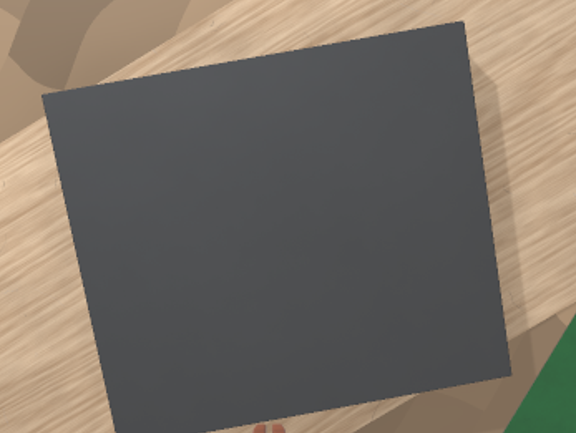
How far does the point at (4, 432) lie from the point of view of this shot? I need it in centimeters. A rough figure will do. Its depth is about 42 cm.
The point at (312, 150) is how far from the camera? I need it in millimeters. The depth is 352 mm.
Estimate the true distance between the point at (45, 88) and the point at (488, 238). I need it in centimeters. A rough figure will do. They're about 29 cm apart.
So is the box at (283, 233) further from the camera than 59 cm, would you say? No
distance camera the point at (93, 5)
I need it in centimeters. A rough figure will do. Roughly 37 cm from the viewpoint.
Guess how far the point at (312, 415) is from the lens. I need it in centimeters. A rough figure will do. I'd estimate 44 cm.
